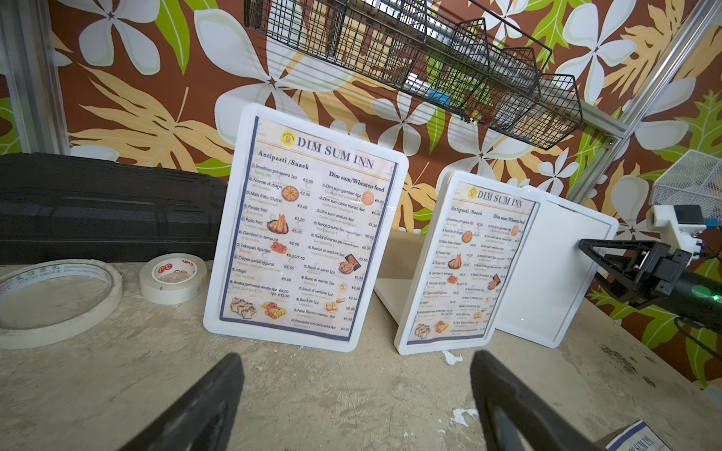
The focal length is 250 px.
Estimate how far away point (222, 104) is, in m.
0.461
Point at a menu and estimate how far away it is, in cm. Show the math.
Location: (487, 220)
Edges: (437, 341), (495, 191)
Apparent size = √((495 - 437)² + (341 - 191)²) = 161 px
Physical size ≈ 19.4 cm
Distance = focal length × physical size / apparent size = 250 × 19.4 / 161 = 30.1 cm
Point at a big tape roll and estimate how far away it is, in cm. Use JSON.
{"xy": [79, 324], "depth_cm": 22.4}
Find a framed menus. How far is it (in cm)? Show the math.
Location: (317, 183)
Edges: (286, 342), (327, 128)
Apparent size = √((327 - 286)² + (342 - 128)²) = 218 px
Physical size ≈ 22.0 cm
Distance = focal length × physical size / apparent size = 250 × 22.0 / 218 = 25.2 cm
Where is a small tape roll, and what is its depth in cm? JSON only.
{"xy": [166, 287], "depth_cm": 27.2}
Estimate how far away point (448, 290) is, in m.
0.318
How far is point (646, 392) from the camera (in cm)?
41.5
